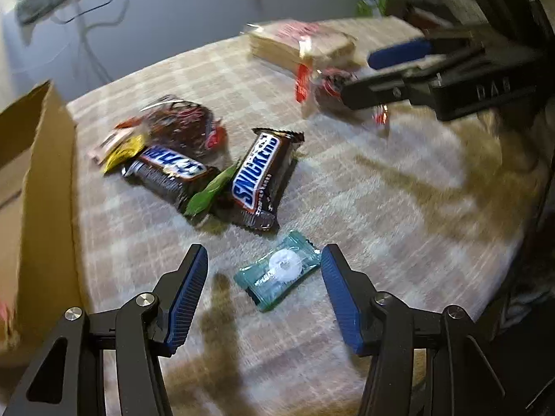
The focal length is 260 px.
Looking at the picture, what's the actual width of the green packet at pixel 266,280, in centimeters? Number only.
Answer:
2.3
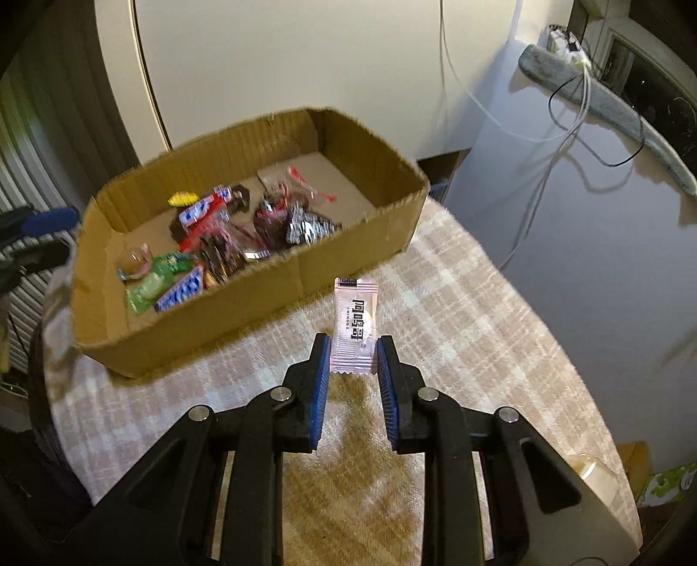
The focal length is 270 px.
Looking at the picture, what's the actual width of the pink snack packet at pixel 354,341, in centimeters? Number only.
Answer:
2.1
